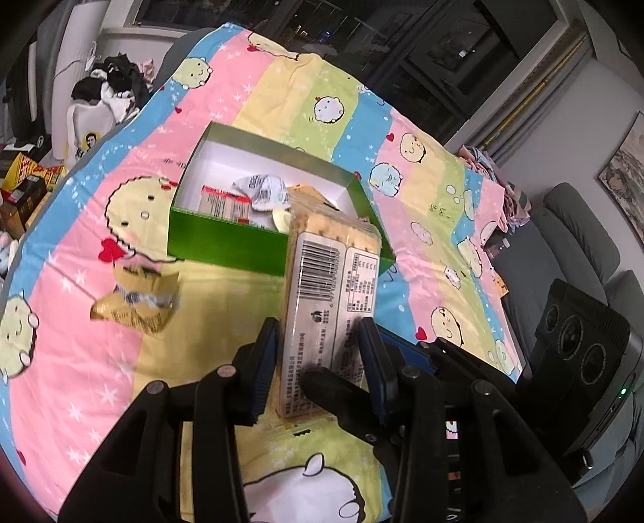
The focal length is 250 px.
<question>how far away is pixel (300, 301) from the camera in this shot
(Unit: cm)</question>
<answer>~10.5cm</answer>
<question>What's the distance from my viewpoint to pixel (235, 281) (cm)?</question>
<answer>~25.6cm</answer>
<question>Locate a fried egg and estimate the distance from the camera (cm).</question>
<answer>Not visible</answer>
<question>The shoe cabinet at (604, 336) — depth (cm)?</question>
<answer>No shoe cabinet in this image</answer>
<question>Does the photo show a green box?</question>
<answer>Yes</answer>
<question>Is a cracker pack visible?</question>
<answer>Yes</answer>
